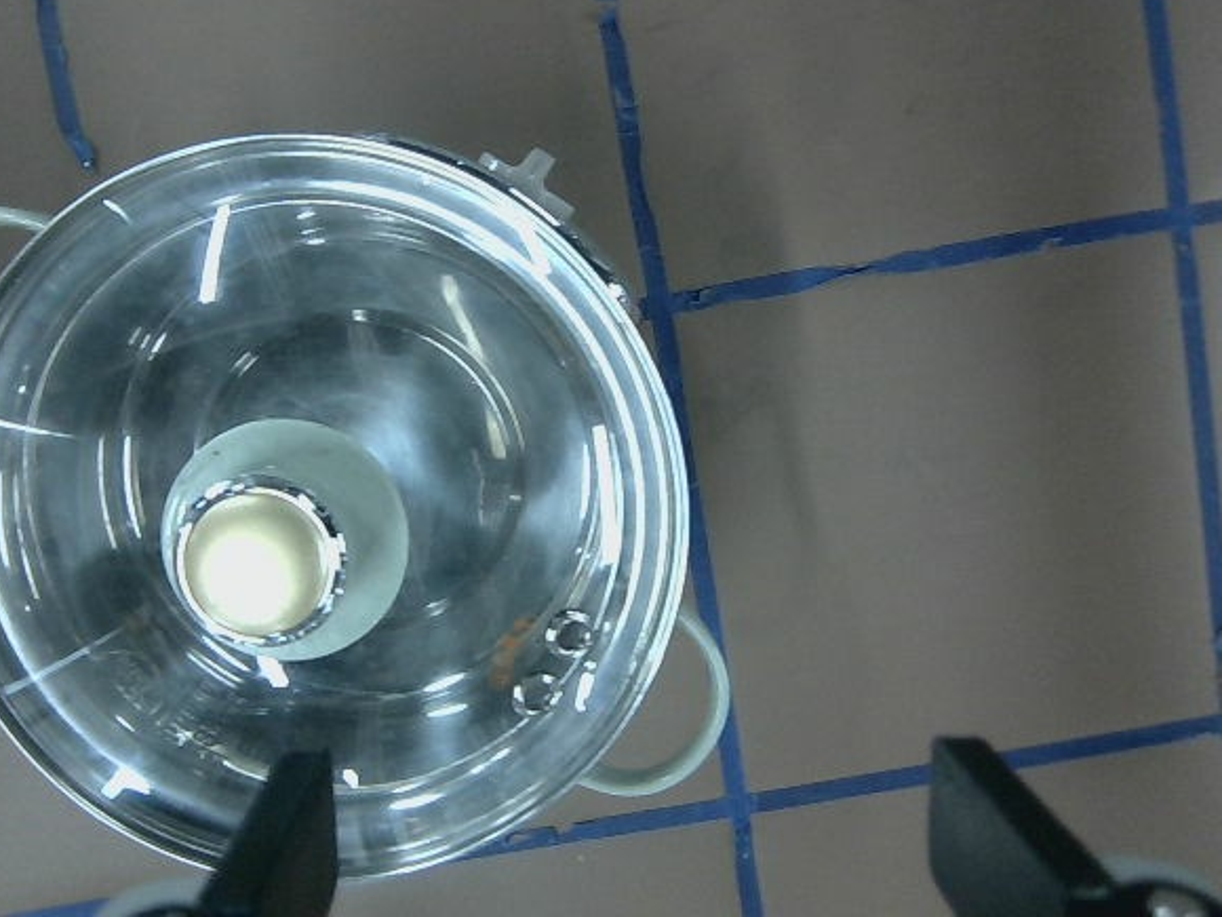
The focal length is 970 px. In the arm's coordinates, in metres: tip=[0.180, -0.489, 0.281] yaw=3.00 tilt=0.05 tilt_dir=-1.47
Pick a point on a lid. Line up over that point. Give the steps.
Lid: pixel (306, 464)
Going straight down, the gripper lands at: (595, 553)
Error right in the image ≈ -0.080 m
Error up in the image ≈ 0.040 m
Image right, in the arm's axes = (cos(yaw), sin(yaw)) = (cos(3.00), sin(3.00)) = (-0.990, 0.141)
Image up, in the arm's axes = (-sin(yaw), cos(yaw)) = (-0.141, -0.990)
Move = error right * image right + error up * image up = -0.080 * (-0.990, 0.141) + 0.040 * (-0.141, -0.990) = (0.074, -0.051) m
New position = tip + move = (0.180, -0.489) + (0.074, -0.051) = (0.254, -0.540) m
Distance to move = sqrt(0.074^2 + (-0.051)^2) = 0.090 m
Lined up before moving (within 0.02 m)? 0.090 >= 0.02, so no
